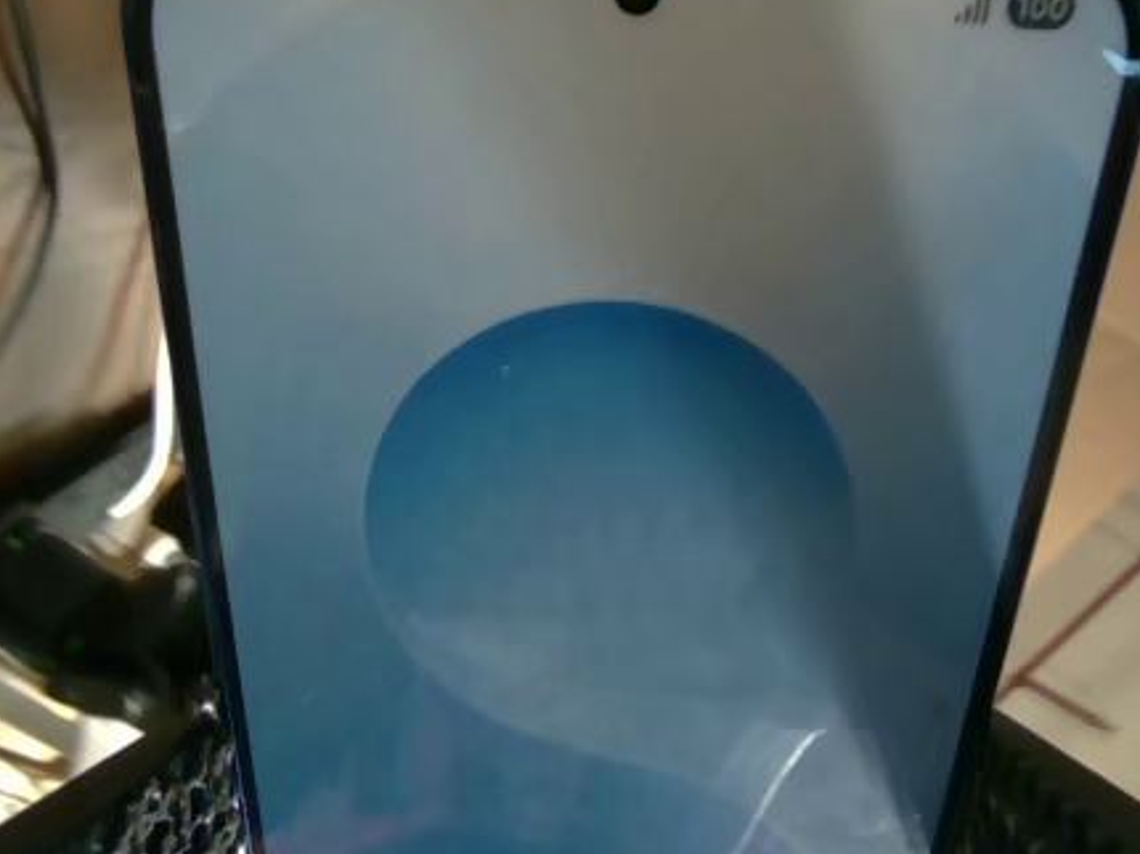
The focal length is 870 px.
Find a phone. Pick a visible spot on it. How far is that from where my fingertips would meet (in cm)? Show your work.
Where the fingertips would meet: at (592, 749), depth ≈ 9.5 cm
Phone: at (632, 234), depth ≈ 6.5 cm
Forward = object depth − fingertip depth = 6.5 − 9.5 = -3.0 cm
Right of the fingertips ≈ 0.3 cm
Down from the fingertips ≈ -4.9 cm
Distance = √(forward² + right² + down²) = √((-3.0)² + 0.3² + (-4.9)²) = 5.8 cm
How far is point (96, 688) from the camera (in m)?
0.453
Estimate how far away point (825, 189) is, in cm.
6.3
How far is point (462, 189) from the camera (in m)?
0.065
